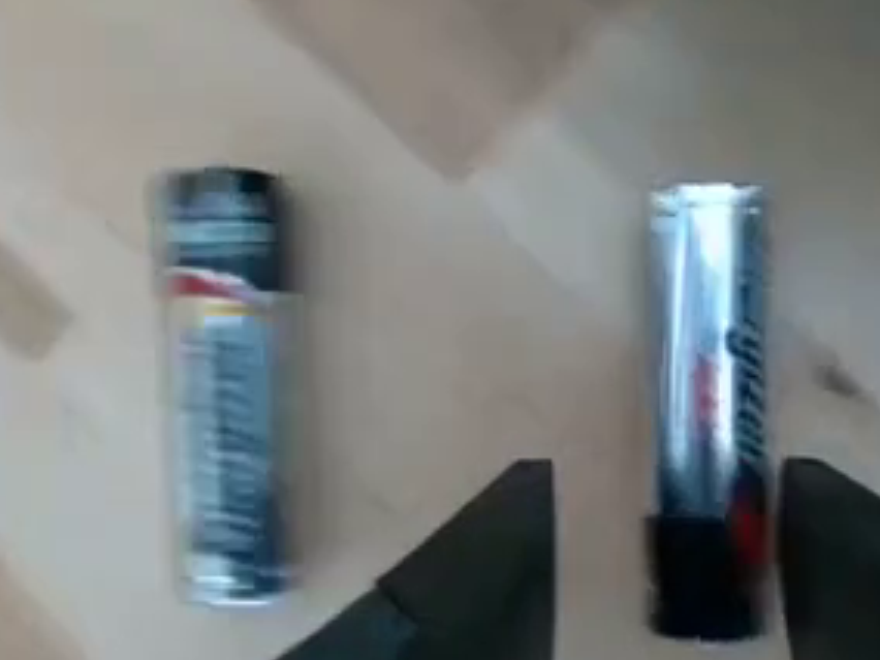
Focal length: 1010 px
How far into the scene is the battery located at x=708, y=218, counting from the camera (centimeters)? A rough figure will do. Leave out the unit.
11
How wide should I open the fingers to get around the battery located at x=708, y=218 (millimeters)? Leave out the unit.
12
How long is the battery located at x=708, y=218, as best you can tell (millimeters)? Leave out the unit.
50
